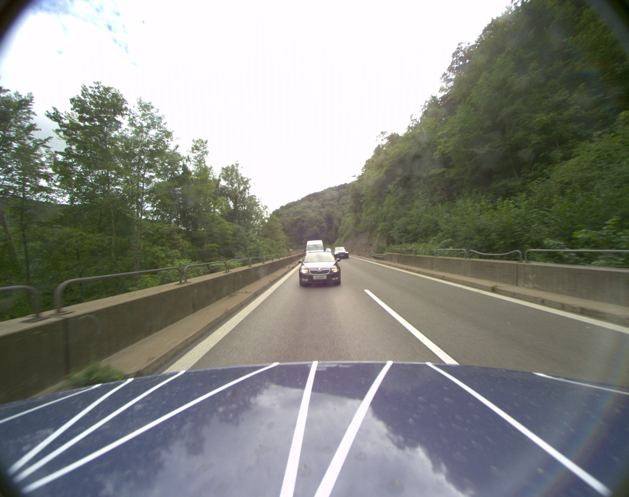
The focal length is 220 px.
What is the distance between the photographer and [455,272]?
9.67 meters

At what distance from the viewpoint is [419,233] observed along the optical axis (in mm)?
21124

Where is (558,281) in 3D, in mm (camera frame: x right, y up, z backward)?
(6051, -760, -5502)

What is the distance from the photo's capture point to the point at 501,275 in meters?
7.21

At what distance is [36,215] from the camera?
23865 millimetres

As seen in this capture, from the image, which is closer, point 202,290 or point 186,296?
point 186,296

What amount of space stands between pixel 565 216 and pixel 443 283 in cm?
496

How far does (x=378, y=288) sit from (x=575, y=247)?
767 cm

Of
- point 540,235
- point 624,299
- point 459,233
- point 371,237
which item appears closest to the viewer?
point 624,299

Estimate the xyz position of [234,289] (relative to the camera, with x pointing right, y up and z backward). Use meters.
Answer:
(-2.77, -1.30, -7.57)

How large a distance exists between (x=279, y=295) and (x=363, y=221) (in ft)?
97.4

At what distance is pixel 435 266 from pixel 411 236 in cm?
1106

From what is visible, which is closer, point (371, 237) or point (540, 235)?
point (540, 235)

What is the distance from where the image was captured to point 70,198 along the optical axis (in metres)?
23.6

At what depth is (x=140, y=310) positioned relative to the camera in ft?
11.8

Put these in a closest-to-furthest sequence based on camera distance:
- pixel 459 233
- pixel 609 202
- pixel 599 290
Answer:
pixel 599 290, pixel 609 202, pixel 459 233

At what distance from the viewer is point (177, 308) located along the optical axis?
14.9ft

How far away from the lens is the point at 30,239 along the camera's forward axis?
2275 cm

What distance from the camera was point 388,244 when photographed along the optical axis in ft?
81.7

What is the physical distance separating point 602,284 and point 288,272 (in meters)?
13.7

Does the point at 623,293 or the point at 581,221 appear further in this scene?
the point at 581,221

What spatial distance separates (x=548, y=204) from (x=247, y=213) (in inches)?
1725

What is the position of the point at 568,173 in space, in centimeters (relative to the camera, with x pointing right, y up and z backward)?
(969, 297, -847)
